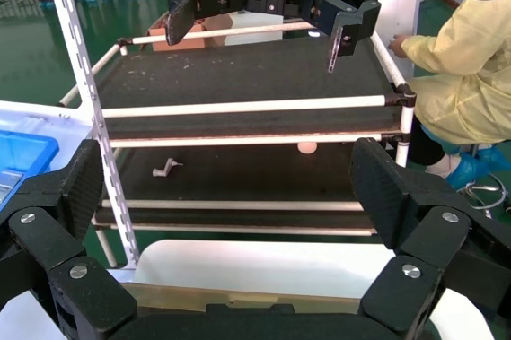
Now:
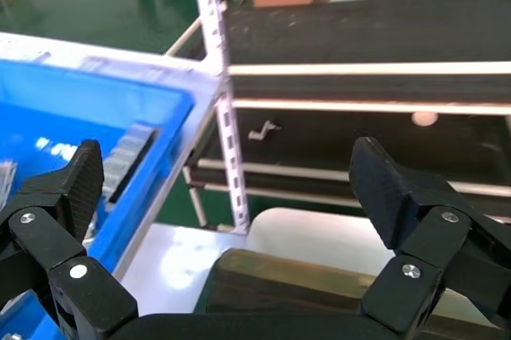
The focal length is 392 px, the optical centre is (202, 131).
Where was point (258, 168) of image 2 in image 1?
[162, 204]
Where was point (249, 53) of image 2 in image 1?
[145, 95]
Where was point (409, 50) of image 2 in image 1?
[282, 89]
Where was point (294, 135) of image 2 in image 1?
[195, 170]
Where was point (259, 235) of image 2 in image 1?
[145, 267]
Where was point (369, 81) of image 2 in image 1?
[249, 117]
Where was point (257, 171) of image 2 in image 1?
[161, 207]
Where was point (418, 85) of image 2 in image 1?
[289, 119]
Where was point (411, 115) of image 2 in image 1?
[296, 145]
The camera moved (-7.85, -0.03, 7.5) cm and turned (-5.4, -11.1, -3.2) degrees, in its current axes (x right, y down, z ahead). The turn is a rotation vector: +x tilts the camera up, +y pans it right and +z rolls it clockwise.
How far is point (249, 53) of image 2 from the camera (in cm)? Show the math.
Same point in image 1: (145, 95)
Lens distortion: small
With the camera's turn undone = (145, 95) rotated by (5.4, 11.1, 3.2) degrees = (224, 57)
Parallax in x = 224 − 249 = -25 px
Pixels from centre = 224 − 202 = 22 px
Depth = (focal length × move right − pixels from centre × move ahead) / parallax = (392 × (-7.85) − 22 × 7.5) / (-25) = (-3077.2 − 165) / (-25) = -3242.2 / (-25) = 129.7 cm
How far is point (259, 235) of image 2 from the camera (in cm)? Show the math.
Same point in image 1: (145, 267)
Lens distortion: small
With the camera's turn undone = (145, 267) rotated by (5.4, 11.1, 3.2) degrees = (216, 224)
Parallax in x = 216 − 259 = -43 px
Pixels from centre = 216 − 202 = 14 px
Depth = (focal length × move right − pixels from centre × move ahead) / parallax = (392 × (-7.85) − 14 × 7.5) / (-43) = (-3077.2 − 105) / (-43) = -3182.2 / (-43) = 74.0 cm
